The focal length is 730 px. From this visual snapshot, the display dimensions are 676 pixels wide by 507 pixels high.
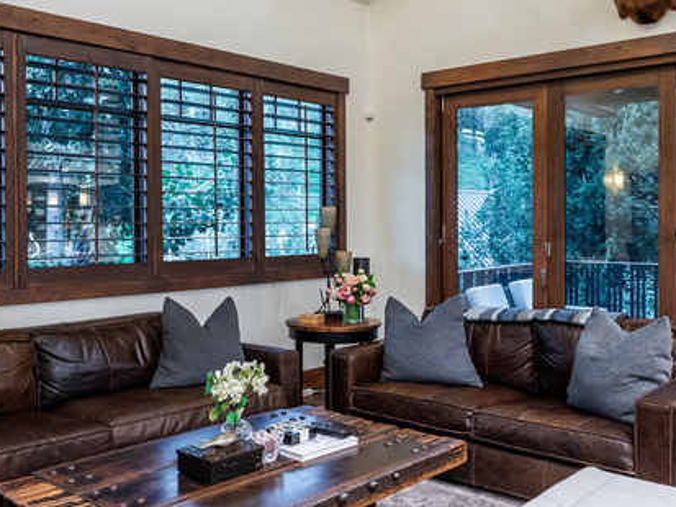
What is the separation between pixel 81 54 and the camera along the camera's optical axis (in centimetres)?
417

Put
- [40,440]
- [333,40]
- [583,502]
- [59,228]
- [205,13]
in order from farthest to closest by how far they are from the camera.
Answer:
[333,40], [205,13], [59,228], [40,440], [583,502]

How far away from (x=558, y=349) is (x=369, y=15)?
11.7 ft

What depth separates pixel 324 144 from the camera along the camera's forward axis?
589 cm

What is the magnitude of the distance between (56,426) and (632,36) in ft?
13.7

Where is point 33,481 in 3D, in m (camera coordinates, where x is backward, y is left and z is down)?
(-2.43, 1.03, 0.77)

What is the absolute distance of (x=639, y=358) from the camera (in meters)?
3.37

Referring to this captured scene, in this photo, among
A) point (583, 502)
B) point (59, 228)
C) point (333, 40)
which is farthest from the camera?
point (333, 40)

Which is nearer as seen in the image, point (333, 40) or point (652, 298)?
point (652, 298)

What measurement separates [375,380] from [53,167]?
2202 millimetres

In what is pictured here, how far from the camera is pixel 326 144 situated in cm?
590

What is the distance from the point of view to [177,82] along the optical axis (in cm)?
473

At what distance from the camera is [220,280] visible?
4999 mm

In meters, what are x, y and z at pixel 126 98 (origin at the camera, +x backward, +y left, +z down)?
(-4.44, 1.32, -0.96)

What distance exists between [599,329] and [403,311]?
108 centimetres

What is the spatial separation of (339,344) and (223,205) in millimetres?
1255

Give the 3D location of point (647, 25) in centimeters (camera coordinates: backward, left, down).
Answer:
(-480, -197, -147)

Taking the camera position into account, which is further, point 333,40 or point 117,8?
point 333,40

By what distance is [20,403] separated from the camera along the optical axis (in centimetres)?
357

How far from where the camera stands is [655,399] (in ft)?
9.99

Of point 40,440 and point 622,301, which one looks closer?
point 40,440

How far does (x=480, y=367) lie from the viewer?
415 centimetres

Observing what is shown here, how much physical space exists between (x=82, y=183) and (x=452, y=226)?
2.92 metres
